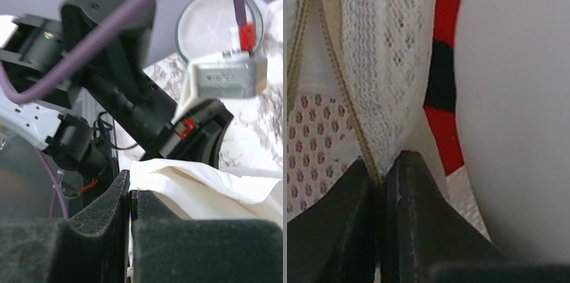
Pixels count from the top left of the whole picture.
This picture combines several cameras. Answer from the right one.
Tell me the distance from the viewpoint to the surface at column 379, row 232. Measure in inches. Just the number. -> 3.8
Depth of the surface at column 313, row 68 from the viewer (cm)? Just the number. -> 13.6
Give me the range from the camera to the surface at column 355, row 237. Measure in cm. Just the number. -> 9.2
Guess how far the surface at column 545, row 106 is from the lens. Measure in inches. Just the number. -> 4.8
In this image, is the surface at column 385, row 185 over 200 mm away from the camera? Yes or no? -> no
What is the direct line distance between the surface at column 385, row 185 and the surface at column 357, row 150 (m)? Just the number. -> 0.020
